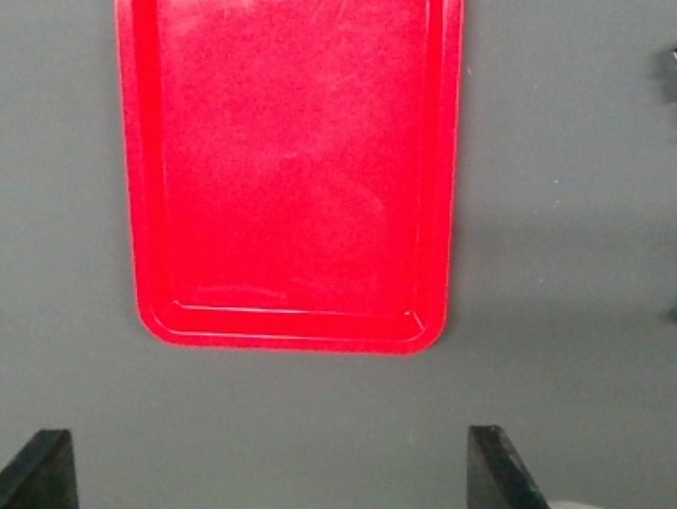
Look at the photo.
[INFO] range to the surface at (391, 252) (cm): 58.1
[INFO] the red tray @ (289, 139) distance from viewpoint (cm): 55.5
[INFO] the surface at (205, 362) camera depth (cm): 62.3
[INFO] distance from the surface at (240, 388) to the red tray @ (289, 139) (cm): 23.7
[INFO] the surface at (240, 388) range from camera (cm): 63.0
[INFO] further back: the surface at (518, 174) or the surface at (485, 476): surface at (518, 174)
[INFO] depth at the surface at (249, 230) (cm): 58.2
